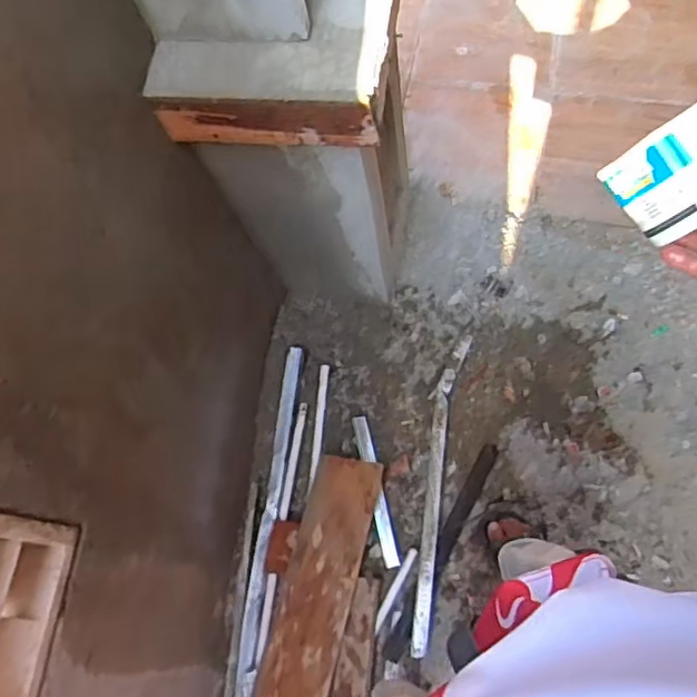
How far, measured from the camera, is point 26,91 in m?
0.667

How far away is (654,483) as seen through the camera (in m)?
1.287

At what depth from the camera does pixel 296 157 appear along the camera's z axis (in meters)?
1.031

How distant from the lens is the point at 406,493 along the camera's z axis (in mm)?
1321

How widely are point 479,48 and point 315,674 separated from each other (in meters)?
1.472

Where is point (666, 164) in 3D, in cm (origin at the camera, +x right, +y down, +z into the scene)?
(23.6, -13.6, 47.6)

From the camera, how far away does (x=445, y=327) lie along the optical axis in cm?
142.9

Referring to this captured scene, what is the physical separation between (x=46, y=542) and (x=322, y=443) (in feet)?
2.095

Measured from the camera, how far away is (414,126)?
65.82 inches

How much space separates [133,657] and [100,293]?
1.672 feet

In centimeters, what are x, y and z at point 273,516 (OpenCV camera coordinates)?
(-13.7, 31.5, 133.3)

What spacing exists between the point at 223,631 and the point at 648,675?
107.0 cm

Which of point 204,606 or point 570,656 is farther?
point 204,606

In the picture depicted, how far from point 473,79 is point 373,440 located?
0.976m

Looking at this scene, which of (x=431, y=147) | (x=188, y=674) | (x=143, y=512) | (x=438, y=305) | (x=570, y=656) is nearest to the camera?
(x=570, y=656)

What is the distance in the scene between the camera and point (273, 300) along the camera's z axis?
1466 millimetres

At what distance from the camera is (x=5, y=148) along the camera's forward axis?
2.114ft

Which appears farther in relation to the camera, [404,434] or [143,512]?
[404,434]

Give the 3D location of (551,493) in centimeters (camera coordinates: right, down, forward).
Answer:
(39.5, 27.7, 130.3)

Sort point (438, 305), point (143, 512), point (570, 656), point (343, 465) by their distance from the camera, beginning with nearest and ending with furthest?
point (570, 656), point (143, 512), point (343, 465), point (438, 305)

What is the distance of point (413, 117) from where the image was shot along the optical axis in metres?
1.665

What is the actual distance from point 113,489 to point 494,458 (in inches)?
28.52
